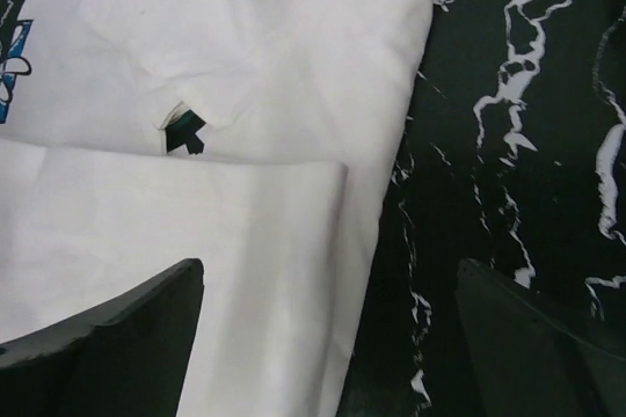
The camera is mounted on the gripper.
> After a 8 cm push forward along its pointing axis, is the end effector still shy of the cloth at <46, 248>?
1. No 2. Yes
1. No
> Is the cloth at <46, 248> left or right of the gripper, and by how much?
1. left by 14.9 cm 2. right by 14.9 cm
1. left by 14.9 cm
